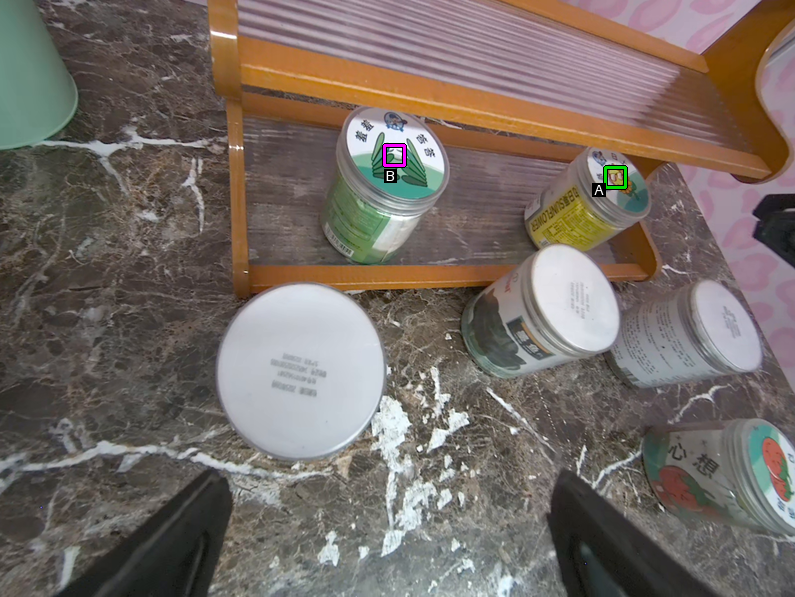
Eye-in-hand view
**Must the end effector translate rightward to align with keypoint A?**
Yes.

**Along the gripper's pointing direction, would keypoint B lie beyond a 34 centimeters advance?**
No.

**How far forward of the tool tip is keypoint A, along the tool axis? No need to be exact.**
About 27 centimeters, forward only.

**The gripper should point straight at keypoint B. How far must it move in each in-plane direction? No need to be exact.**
It needs 0 centimeters right and 7 centimeters up.

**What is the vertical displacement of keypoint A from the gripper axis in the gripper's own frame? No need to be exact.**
4 centimeters up in the tool frame.

